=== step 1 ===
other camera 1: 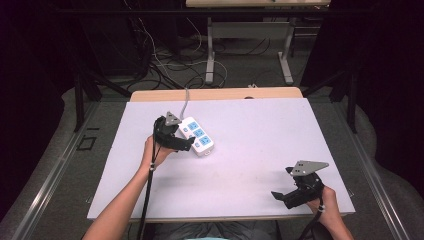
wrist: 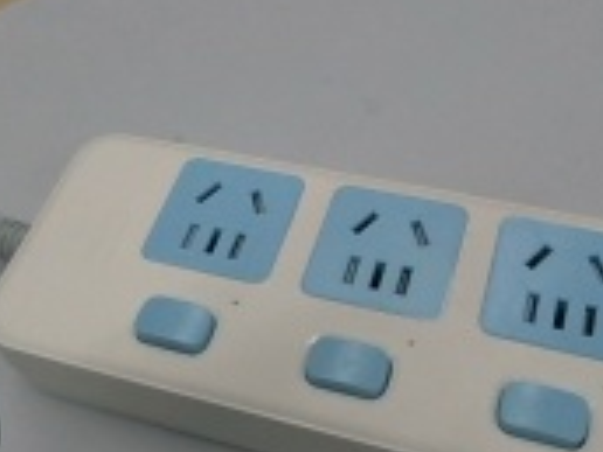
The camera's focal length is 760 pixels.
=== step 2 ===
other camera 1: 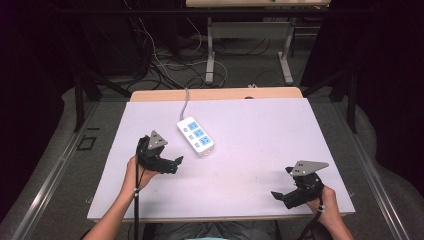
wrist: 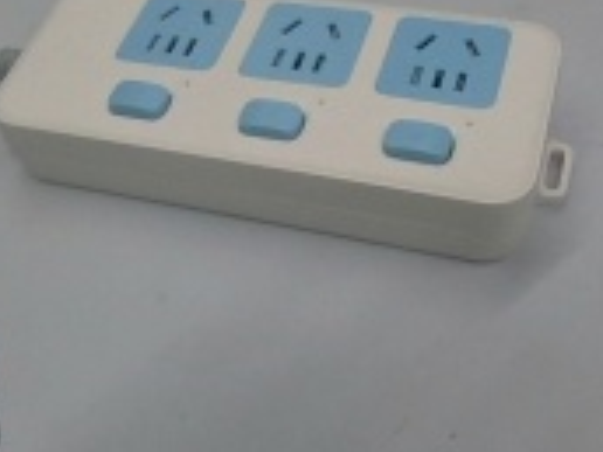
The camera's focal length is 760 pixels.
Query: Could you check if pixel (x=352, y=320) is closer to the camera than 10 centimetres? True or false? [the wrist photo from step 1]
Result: false
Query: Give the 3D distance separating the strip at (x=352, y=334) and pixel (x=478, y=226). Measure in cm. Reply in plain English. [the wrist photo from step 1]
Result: Just about 4.3 centimetres.
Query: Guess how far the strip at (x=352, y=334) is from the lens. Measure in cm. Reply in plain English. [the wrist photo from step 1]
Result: Depth: 17.1 centimetres.
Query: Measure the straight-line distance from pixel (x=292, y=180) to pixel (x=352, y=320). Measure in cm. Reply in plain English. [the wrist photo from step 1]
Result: Roughly 4.4 centimetres.
